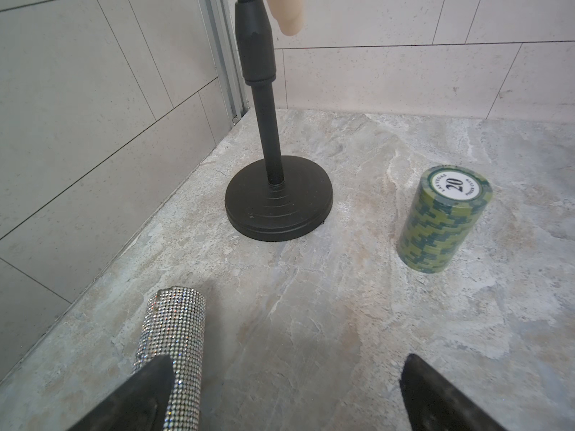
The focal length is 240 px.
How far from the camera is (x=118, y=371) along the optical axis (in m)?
0.162

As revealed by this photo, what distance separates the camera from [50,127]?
0.209m

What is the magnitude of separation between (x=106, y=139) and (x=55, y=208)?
0.078m

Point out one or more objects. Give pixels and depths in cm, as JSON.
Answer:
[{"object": "glittery silver tube", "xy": [173, 343], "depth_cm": 13.9}, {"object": "black stand", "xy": [277, 198], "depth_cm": 23.9}]

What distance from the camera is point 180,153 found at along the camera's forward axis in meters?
0.327

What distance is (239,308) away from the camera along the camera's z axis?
18.4cm

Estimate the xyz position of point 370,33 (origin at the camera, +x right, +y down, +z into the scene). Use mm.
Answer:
(115, -236, 345)

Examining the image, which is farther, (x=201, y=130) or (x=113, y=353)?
(x=201, y=130)

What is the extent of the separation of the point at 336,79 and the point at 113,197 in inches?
13.82

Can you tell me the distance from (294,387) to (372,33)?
0.406m

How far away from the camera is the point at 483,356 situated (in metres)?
0.145

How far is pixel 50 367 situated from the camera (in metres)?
0.169

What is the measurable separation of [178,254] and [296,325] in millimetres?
131

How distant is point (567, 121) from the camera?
321 mm

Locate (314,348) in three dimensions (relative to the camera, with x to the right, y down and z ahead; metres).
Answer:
(0.018, 0.084, 0.158)

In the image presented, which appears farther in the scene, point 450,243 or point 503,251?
point 503,251

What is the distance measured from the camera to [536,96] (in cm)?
32.3

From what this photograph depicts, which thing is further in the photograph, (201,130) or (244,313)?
(201,130)
